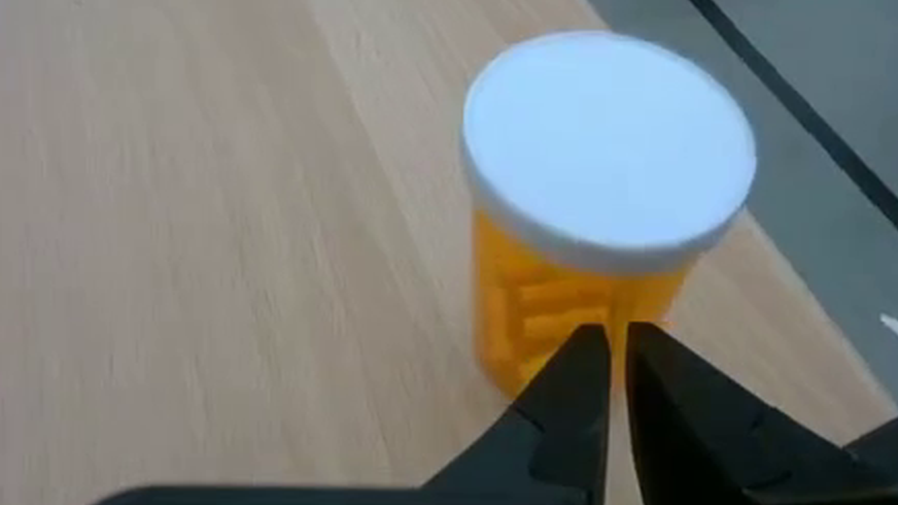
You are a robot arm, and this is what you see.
Give me the depth of the translucent cap. (in cm) -> 9.2 centimeters
Let's figure out how wide the translucent cap is. (in cm) -> 4.0 centimeters
